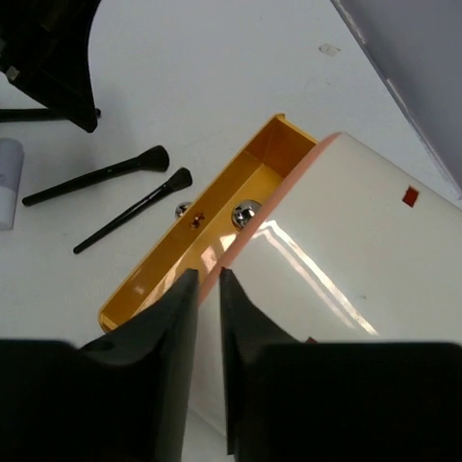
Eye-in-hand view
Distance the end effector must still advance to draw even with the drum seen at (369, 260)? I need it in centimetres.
Roughly 3.1 cm ahead of the tips.
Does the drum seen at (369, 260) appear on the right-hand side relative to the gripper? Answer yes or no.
yes
